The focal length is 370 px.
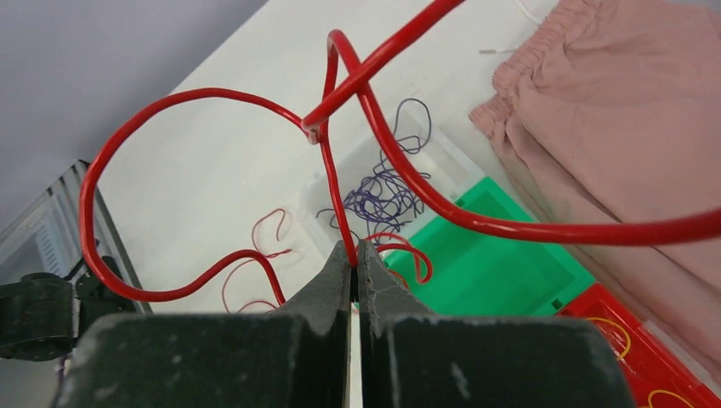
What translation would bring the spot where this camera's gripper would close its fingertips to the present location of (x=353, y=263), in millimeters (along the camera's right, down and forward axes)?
(0, 2, -34)

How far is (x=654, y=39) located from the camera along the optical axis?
35.4 cm

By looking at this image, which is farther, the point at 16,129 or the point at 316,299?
the point at 16,129

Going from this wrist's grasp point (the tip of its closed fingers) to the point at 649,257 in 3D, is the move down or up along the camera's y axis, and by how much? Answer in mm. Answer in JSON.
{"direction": "down", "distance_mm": 30}

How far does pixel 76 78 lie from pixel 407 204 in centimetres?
54.4

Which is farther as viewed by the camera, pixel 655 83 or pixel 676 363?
pixel 655 83

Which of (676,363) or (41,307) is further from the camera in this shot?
(41,307)

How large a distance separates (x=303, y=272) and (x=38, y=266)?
0.482 m

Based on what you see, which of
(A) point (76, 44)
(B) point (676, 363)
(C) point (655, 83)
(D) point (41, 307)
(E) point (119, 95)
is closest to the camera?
(B) point (676, 363)

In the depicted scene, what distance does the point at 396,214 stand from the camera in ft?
1.371

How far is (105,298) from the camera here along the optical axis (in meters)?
0.499

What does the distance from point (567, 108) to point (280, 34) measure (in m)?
0.432

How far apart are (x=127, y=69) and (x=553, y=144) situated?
634 millimetres

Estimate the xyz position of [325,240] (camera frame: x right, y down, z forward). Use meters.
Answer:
(-0.037, 0.038, 0.403)

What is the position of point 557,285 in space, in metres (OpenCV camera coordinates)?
(0.181, 0.073, 0.333)

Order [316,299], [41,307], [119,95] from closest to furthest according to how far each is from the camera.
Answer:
[316,299] < [41,307] < [119,95]

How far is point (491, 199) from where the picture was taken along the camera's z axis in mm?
328

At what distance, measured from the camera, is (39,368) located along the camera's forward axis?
20.96 inches

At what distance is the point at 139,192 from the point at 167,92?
7.98 inches

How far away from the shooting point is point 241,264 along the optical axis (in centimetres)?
47.5

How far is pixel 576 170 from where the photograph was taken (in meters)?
0.350

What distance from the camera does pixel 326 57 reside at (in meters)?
0.534

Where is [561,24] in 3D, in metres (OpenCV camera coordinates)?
(0.211, -0.188, 0.378)

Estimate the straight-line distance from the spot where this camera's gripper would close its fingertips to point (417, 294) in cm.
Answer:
26.4

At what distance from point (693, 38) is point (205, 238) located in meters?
0.589

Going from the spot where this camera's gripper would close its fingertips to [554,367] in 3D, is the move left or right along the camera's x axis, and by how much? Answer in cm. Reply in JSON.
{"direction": "right", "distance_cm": 1.8}

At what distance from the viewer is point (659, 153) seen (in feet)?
1.089
